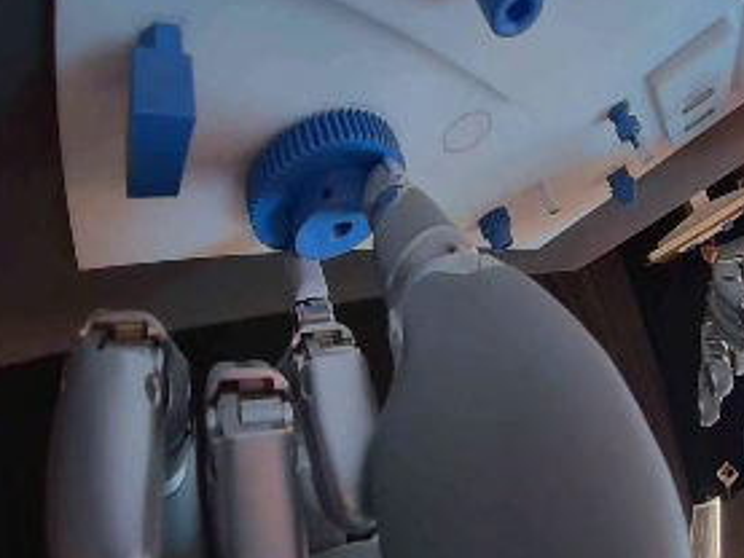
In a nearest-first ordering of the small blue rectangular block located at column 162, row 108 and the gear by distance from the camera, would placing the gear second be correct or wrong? Correct.
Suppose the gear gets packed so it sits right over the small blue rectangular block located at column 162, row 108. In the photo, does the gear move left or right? Left.
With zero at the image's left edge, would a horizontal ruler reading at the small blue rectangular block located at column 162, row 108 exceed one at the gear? No.
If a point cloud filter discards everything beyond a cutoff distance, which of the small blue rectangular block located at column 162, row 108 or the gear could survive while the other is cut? The small blue rectangular block.
